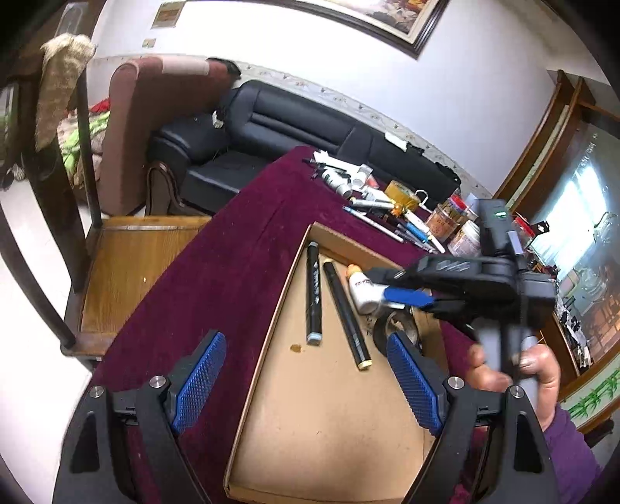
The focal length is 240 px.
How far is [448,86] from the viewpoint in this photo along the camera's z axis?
1.139 meters

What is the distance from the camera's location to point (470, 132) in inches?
52.10

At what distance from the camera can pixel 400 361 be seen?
0.313ft

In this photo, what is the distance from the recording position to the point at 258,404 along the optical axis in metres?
0.166

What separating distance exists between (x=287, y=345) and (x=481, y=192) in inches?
87.67

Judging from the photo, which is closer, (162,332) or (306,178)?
(162,332)

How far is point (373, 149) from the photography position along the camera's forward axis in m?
1.385

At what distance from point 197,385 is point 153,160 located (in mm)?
1348

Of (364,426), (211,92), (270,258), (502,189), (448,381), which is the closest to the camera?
(448,381)

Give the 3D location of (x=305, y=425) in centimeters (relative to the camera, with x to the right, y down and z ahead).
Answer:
(-0.1, 13.1, 16.6)

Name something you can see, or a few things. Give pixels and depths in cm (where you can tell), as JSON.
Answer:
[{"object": "orange cap", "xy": [353, 269], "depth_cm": 30.7}, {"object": "yellow tape roll", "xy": [402, 193], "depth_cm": 61.3}, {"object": "black sofa", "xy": [293, 121], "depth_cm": 131.1}, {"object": "open cardboard box", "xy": [333, 417], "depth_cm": 17.9}, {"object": "wooden bench", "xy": [131, 267], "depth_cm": 47.3}, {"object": "dark tape roll", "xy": [395, 326]}]

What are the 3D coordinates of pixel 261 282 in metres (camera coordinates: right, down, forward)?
(-0.048, 0.016, 0.252)

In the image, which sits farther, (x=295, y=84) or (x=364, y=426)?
(x=295, y=84)

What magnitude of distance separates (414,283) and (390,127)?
1.743 meters

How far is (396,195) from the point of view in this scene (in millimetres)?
623

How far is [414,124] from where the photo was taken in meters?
1.413

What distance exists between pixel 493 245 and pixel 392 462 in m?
0.216

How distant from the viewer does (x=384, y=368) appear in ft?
0.780
